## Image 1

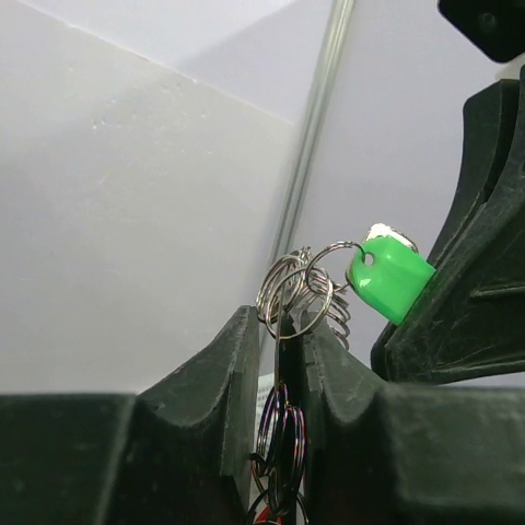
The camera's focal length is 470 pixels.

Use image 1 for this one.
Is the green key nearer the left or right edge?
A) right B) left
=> A)
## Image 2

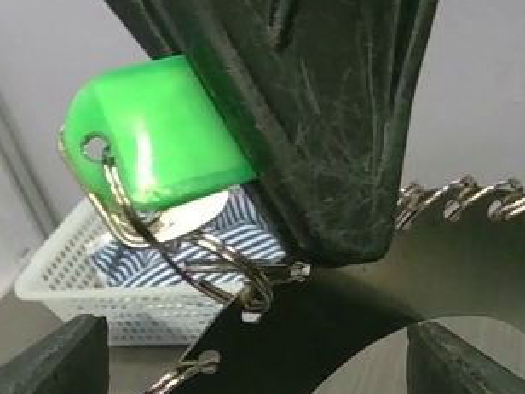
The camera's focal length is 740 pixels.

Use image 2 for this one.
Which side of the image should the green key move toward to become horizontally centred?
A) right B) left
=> A)
